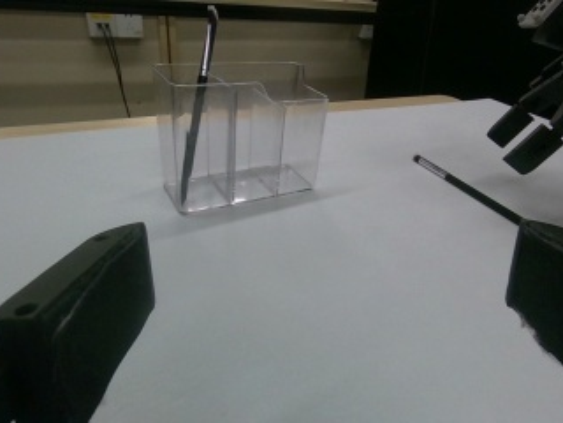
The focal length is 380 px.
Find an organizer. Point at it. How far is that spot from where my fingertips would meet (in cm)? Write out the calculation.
Where the fingertips would meet: pixel (325, 236), depth ≈ 11.4 cm
Organizer: pixel (263, 115), depth ≈ 28.5 cm
Ahead = object depth − fingertip depth = 28.5 − 11.4 = 17.1 cm
Right of the fingertips ≈ -3.2 cm
Down from the fingertips ≈ -7.9 cm
Total distance = √(ahead² + right² + down²) = √(17.1² + (-3.2)² + (-7.9)²) = 19.1 cm
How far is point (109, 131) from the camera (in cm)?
42.3
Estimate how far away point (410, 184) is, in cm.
38.5
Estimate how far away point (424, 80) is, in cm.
158.1
